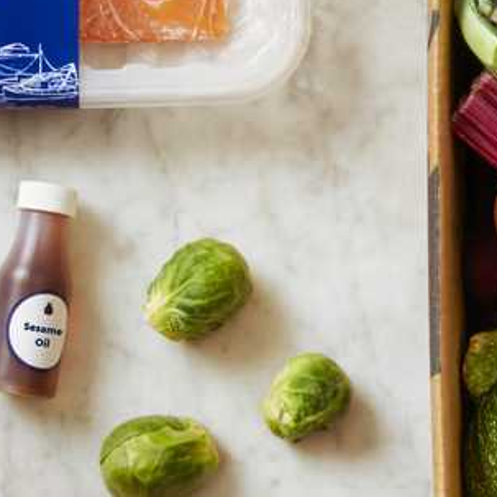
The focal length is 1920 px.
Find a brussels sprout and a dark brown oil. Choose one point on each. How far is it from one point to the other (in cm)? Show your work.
Brussels sprout: pixel (197, 289), depth ~ 65.8 cm
Dark brown oil: pixel (20, 286), depth ~ 66.3 cm
Difference across the image ~ 6.2 cm
Depth difference = 66.3 - 65.8 = 0.5 cm
Total distance = sqrt(difference across the image**2 + depth difference**2) = sqrt(6.2**2 + 0.5**2) = 6.2 cm
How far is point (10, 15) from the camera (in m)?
0.659
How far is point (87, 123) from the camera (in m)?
0.688
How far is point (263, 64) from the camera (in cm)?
67.1
